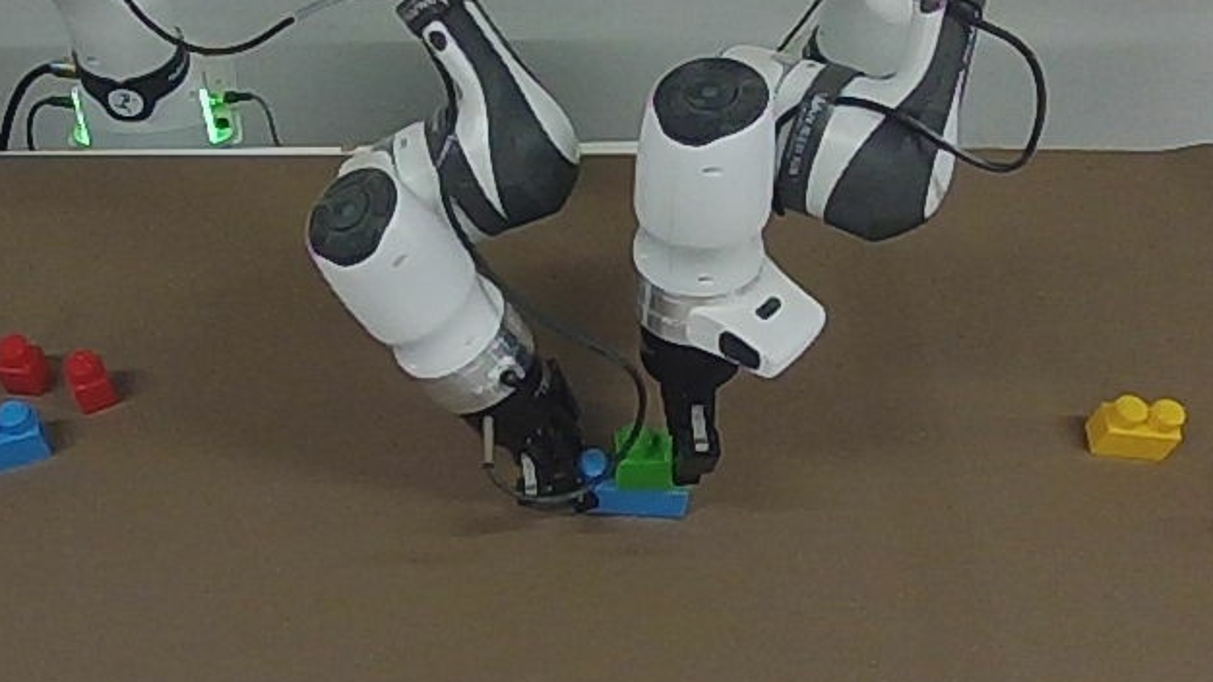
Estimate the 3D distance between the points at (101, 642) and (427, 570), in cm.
25.8
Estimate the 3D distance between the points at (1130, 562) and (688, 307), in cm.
47.8
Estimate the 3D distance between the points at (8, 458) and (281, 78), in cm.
110.4
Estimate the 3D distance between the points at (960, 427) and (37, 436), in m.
0.796
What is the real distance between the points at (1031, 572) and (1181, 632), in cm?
11.9
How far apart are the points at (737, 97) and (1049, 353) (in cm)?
55.8
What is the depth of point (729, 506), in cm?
100.2
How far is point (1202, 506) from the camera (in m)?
1.009
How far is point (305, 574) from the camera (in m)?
0.960
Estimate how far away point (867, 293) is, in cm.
113.8
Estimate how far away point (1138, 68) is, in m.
2.022
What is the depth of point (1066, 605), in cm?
95.0
